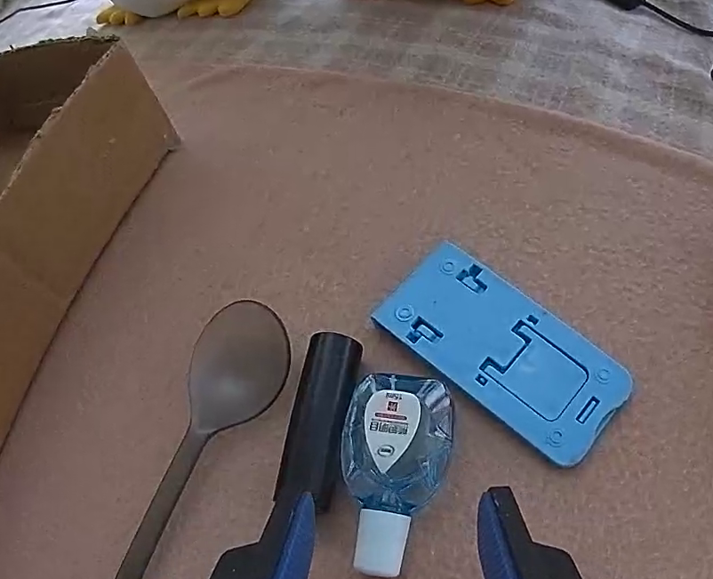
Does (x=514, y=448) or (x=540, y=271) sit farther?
(x=540, y=271)

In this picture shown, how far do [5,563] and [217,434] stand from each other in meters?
0.11

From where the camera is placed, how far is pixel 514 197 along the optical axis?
0.635 ft

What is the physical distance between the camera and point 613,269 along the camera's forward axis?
0.17 meters

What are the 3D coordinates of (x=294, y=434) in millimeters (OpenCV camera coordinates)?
(-18, 41, 151)

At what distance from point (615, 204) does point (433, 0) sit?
6.84 inches

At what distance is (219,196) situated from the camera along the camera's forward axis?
226mm

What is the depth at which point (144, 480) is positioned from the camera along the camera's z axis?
16.6cm

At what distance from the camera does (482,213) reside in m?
0.19

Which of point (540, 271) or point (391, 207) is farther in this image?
point (391, 207)

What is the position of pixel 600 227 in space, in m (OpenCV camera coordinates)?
(0.085, -0.024, 0.179)

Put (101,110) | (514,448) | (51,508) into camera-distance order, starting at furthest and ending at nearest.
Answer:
(101,110)
(51,508)
(514,448)

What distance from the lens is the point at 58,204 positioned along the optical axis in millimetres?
192

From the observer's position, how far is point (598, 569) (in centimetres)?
12.4

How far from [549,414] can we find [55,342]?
0.631ft

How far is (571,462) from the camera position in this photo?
0.14 m

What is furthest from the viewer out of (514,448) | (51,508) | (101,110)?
(101,110)

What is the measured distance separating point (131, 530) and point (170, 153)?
172mm

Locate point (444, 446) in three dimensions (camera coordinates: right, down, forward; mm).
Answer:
(23, 41, 140)

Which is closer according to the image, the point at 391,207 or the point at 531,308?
the point at 531,308

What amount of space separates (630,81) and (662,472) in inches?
6.98

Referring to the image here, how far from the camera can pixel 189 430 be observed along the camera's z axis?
0.544 feet

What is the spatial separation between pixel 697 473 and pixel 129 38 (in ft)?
1.36
